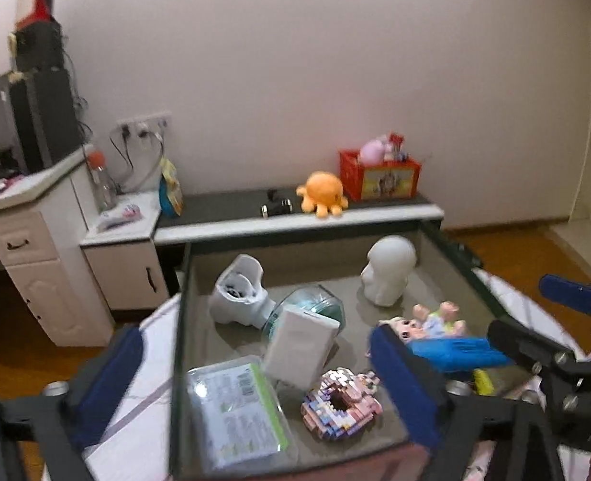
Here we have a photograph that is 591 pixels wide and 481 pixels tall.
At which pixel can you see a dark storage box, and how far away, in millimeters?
(178, 360), 177 millimeters

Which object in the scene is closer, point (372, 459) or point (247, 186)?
point (372, 459)

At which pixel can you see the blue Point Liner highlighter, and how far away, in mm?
[457,353], 165 mm

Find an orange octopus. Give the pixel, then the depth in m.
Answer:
(321,200), 1.081 m

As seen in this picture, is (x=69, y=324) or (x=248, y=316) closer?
(x=248, y=316)

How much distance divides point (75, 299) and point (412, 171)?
1422mm

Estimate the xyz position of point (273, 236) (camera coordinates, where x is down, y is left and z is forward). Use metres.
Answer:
(-0.004, 0.023, 0.308)

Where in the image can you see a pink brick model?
[340,406]

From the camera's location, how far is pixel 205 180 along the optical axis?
123.2 centimetres

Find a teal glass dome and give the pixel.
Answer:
[311,306]

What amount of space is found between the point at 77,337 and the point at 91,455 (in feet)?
3.52

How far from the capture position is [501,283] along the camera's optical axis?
317mm

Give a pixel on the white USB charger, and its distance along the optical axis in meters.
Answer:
(300, 348), 0.183 meters

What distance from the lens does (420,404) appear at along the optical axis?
0.230 feet

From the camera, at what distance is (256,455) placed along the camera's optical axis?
5.45 inches

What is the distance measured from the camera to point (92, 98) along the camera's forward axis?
35.83 inches

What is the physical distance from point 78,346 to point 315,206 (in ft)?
3.75

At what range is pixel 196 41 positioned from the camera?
0.92 meters

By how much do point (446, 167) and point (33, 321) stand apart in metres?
2.35

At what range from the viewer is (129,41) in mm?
834

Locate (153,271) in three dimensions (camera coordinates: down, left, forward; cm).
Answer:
(11.4, 50.9, 97.6)

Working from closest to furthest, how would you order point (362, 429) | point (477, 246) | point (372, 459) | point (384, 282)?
point (372, 459) < point (362, 429) < point (384, 282) < point (477, 246)

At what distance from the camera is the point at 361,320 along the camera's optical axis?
0.28 m
